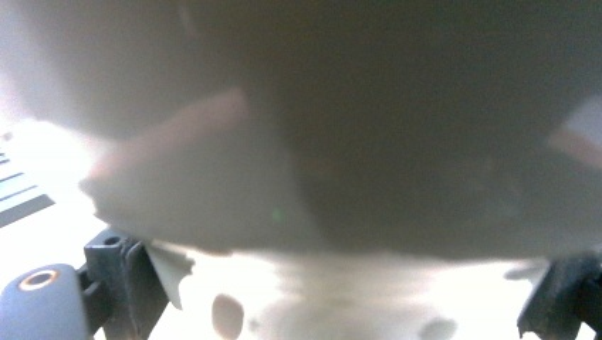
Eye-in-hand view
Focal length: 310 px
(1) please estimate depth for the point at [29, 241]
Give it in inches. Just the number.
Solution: 9.2
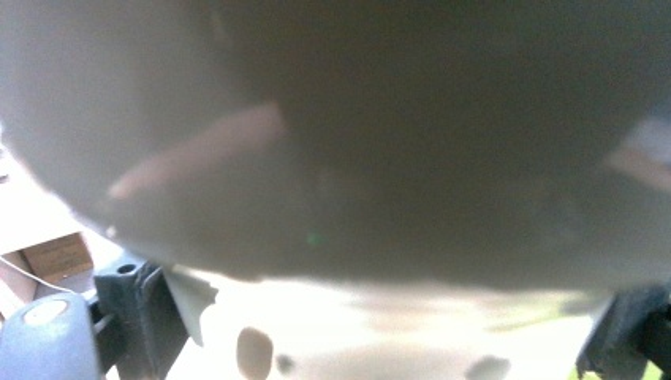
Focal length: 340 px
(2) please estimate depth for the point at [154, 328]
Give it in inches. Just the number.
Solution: 3.0
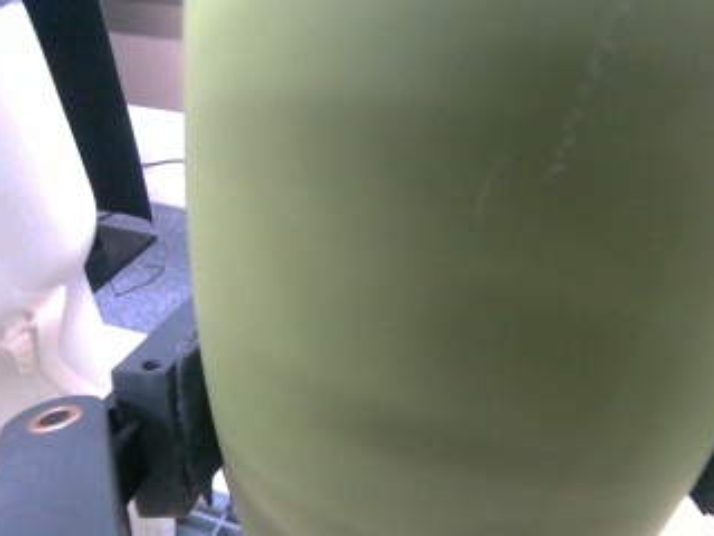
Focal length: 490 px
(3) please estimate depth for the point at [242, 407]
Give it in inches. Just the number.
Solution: 2.6
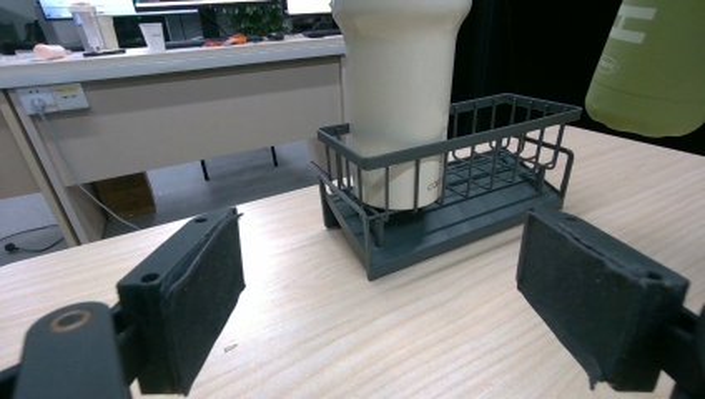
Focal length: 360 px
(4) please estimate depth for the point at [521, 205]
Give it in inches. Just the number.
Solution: 14.1
